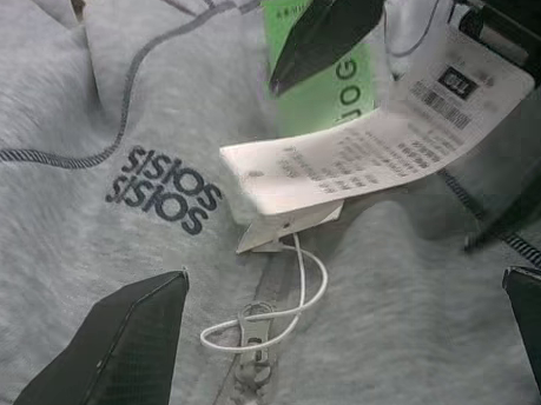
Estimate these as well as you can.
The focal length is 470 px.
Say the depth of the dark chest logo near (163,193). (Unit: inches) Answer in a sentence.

Measured from the camera, the dark chest logo near (163,193) is 5.9 inches away.

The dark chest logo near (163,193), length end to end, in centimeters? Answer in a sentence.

Measured along its longest side, the dark chest logo near (163,193) is about 3.3 centimeters.

